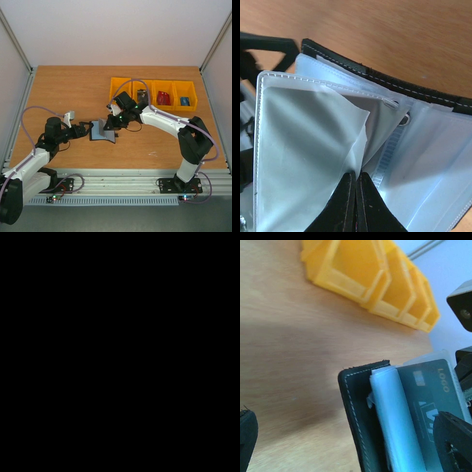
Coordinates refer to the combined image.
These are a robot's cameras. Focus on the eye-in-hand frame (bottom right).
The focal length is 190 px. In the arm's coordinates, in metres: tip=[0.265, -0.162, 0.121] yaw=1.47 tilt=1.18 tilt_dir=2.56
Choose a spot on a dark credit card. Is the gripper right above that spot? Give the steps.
Dark credit card: at (432, 395)
Spot straight below the gripper: (247, 435)
Gap right in the picture ~ 0.037 m
Gap up in the picture ~ 0.016 m
Picture right, in the arm's axes = (cos(yaw), sin(yaw)) = (cos(1.47), sin(1.47)) = (0.101, 0.995)
Picture up, in the arm's axes = (-sin(yaw), cos(yaw)) = (-0.995, 0.101)
Move = gap right * picture right + gap up * picture up = 0.037 * (0.101, 0.995) + 0.016 * (-0.995, 0.101) = (-0.012, 0.038) m
Goal = tip + move = (0.265, -0.162) + (-0.012, 0.038) = (0.253, -0.124) m
Distance to move = sqrt((-0.012)**2 + 0.038**2) = 0.040 m
Lined up (within 0.02 m)? 0.040 >= 0.02, so no
